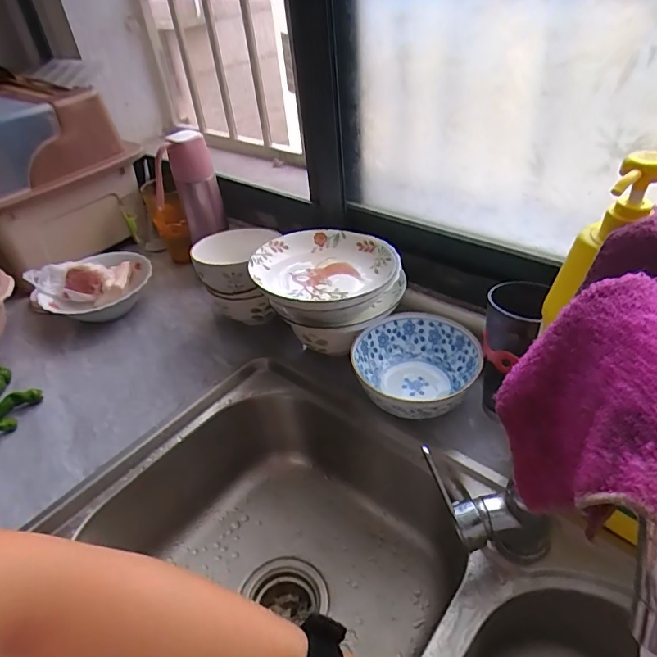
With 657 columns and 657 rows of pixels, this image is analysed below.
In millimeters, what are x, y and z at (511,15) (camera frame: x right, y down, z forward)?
(177, -303, 467)

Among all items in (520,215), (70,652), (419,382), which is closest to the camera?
(70,652)

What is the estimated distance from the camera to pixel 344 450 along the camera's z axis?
27.30 inches

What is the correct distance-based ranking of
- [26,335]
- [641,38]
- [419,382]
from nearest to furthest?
1. [641,38]
2. [419,382]
3. [26,335]

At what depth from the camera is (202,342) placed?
0.76m

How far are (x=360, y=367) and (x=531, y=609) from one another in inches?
12.30

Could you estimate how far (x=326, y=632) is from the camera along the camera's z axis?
26.5 centimetres

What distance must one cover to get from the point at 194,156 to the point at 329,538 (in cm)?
67.2

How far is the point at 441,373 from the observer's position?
2.008 ft

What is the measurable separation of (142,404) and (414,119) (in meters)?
0.50

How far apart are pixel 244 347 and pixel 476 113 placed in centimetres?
43.8

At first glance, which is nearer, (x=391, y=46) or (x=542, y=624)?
(x=542, y=624)

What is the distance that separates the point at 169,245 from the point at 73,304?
0.785 feet

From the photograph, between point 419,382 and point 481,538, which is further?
point 419,382

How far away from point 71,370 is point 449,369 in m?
0.54

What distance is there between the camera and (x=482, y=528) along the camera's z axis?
41.9cm

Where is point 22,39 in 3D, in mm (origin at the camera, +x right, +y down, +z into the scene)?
(-830, -783, 1310)

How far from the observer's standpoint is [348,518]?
0.66 m

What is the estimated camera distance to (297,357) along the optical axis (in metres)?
0.69

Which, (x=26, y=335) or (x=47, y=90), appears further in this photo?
(x=47, y=90)

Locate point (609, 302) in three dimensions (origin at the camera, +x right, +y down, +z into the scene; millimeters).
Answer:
(118, -11, 202)

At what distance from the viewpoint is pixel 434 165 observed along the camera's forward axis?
23.96 inches

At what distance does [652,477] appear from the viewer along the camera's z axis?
0.15 meters
